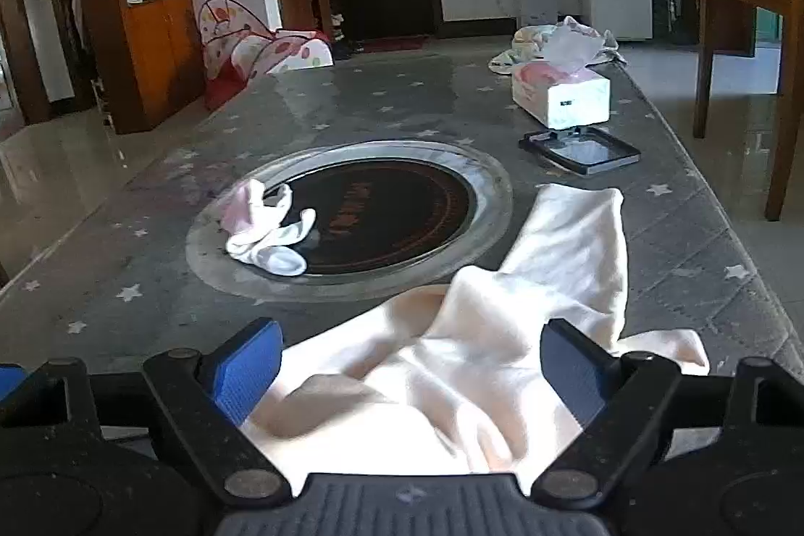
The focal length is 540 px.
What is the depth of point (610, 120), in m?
0.632
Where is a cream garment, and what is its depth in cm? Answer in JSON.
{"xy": [429, 383], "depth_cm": 25.5}
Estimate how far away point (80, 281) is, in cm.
44.3
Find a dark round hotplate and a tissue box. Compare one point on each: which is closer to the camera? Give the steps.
Dark round hotplate: at (384, 213), depth ≈ 50.4 cm
Tissue box: at (561, 98), depth ≈ 60.2 cm
Comparison: 50.4 < 60.2
Closer: dark round hotplate
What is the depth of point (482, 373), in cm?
25.8
